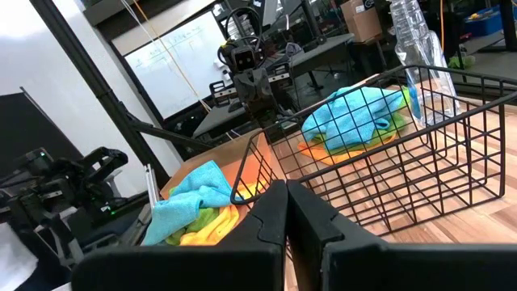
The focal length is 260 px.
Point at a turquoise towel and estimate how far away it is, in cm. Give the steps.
Location: (203, 190)
Endpoints: (152, 219), (225, 179)
Size in pixels = √((225 - 152)² + (219 - 179)²) = 83 px
Physical size ≈ 15.2 cm
Depth = focal length × physical size / size in pixels = 260 × 15.2 / 83 = 47.6 cm
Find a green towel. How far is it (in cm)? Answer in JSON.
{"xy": [208, 213], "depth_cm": 46.3}
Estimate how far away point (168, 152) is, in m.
3.822
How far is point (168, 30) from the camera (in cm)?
353.7
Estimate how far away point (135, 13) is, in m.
3.468
